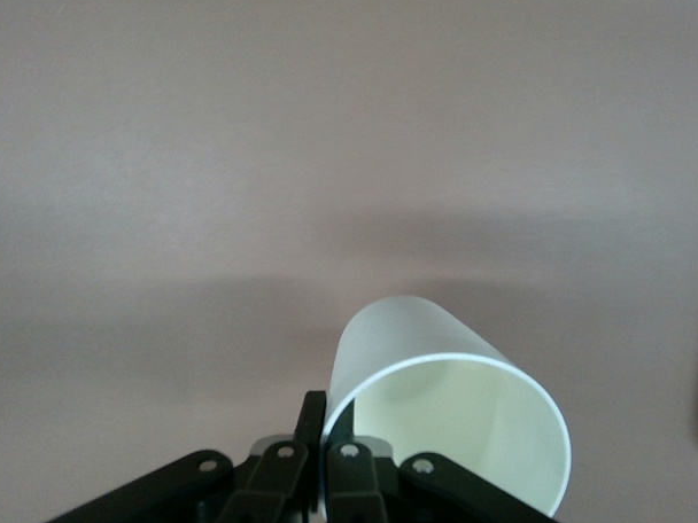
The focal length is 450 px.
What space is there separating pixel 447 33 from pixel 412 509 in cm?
27.7

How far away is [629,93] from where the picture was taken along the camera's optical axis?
0.297 meters

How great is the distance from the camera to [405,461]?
0.370ft

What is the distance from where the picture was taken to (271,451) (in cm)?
11.8

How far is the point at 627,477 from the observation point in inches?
12.87

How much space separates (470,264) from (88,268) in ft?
0.816

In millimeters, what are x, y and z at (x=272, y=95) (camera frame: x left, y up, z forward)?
(48, 105, 281)

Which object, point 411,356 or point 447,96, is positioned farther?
point 447,96

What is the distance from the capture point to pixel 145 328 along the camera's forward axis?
0.954 ft

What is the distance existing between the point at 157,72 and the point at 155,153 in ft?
0.160

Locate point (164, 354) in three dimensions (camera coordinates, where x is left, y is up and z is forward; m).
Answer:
(0.121, -0.062, 0.293)

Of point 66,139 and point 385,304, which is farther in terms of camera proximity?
point 66,139

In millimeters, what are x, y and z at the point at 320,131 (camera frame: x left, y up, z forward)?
(18, 83, 286)

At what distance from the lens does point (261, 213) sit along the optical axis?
288mm

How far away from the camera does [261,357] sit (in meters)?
0.298

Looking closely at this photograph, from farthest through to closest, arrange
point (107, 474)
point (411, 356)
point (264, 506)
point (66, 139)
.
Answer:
point (107, 474)
point (66, 139)
point (411, 356)
point (264, 506)

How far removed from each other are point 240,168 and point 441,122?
133 mm

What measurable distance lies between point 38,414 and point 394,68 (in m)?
0.323

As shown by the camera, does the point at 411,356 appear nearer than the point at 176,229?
Yes

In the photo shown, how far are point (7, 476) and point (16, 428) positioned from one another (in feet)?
0.111

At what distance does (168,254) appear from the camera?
0.287 m

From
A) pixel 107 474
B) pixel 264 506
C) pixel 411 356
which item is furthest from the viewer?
pixel 107 474

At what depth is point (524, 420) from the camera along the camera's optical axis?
0.153 m
